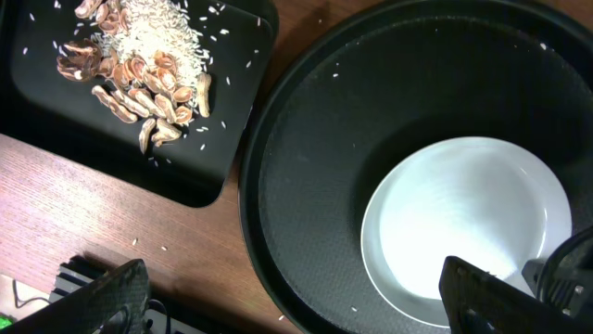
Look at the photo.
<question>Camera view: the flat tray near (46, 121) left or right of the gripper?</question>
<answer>left</answer>
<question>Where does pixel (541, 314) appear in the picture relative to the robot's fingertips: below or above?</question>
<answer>below</answer>
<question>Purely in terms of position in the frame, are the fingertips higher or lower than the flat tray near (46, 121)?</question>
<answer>lower</answer>
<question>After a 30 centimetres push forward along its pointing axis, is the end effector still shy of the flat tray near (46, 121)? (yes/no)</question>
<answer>no</answer>
